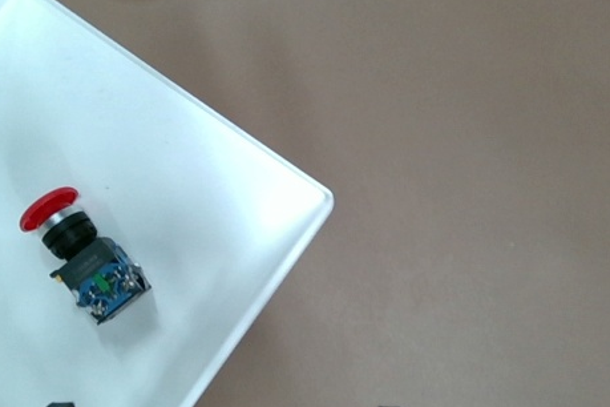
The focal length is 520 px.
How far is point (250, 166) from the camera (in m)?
0.333
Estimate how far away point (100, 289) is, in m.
0.295
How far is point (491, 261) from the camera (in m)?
0.443
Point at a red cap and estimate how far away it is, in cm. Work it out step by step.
Location: (63, 197)
Endpoints: (20, 225), (74, 188)
Span in pixels = √((74 − 20)² + (225 − 188)²) = 65 px
Actual span ≈ 3.7 cm
Depth = focal length × actual span ÷ span in pixels = 520 × 3.7 ÷ 65 = 29.6 cm
